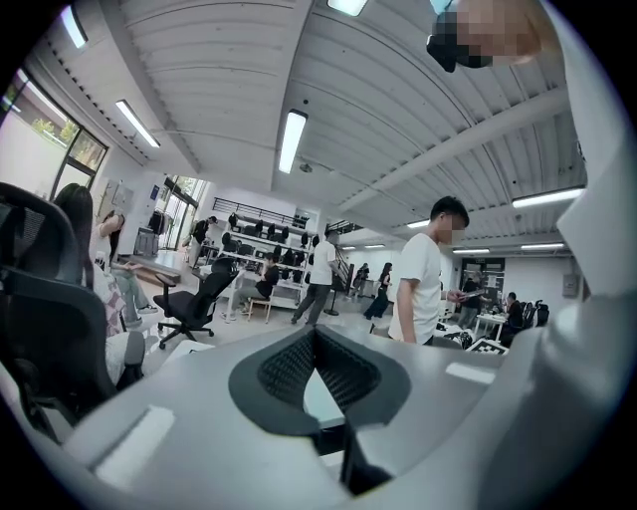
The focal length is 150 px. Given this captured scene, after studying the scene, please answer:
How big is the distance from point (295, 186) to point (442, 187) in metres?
3.078

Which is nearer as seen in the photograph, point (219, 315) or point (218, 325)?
point (218, 325)

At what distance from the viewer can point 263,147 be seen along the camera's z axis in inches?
82.60

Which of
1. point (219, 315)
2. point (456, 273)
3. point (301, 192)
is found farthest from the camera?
point (456, 273)

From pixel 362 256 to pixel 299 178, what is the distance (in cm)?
392.2

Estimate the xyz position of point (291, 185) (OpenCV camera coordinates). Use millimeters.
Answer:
(-610, -1616, 3405)

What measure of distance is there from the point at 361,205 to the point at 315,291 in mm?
2506

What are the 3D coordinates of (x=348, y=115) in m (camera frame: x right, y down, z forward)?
(0.374, -1.598, 1.355)

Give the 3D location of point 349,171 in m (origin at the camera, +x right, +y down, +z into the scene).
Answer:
(0.598, -1.458, 2.471)

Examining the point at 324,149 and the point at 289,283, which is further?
the point at 289,283

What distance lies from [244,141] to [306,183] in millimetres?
1560

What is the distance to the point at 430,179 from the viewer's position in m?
1.992

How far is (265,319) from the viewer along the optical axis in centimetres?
249.5

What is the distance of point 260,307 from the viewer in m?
2.945

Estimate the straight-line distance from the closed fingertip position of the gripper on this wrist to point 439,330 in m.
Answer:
2.212

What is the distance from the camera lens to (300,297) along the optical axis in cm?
363.1

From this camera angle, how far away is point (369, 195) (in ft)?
9.329

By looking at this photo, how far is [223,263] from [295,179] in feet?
8.390

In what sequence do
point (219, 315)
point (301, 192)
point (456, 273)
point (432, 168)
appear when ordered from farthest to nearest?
point (456, 273), point (301, 192), point (219, 315), point (432, 168)

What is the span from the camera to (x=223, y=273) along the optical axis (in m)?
1.176

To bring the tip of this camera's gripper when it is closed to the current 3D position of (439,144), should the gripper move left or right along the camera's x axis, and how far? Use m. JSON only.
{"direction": "right", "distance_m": 1.522}

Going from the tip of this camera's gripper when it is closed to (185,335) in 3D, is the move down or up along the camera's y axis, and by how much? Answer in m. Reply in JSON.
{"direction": "down", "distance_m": 0.867}

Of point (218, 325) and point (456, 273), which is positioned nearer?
point (218, 325)

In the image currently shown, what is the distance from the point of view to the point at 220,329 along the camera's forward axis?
1746mm

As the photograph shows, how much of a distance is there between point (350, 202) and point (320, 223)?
94.8 centimetres

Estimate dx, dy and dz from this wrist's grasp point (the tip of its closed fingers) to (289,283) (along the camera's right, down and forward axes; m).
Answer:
(-0.624, 0.634, 3.195)

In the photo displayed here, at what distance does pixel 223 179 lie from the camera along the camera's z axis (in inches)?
121.13
